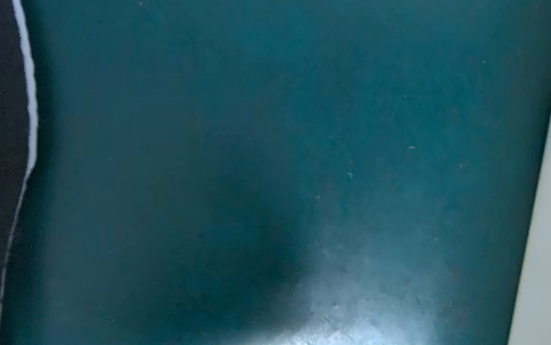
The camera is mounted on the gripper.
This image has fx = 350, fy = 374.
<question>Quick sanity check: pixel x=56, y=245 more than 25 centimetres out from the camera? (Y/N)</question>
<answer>N.</answer>
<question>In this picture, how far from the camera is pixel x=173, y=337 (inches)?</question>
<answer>I'd estimate 4.8 inches.</answer>
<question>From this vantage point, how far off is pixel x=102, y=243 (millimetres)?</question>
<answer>It's 120 millimetres away.</answer>
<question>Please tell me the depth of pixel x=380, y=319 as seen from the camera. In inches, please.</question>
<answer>It's 5.1 inches away.</answer>
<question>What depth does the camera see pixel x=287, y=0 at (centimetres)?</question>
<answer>I'd say 12.5 centimetres.</answer>
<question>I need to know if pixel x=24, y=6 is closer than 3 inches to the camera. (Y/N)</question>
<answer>N.</answer>
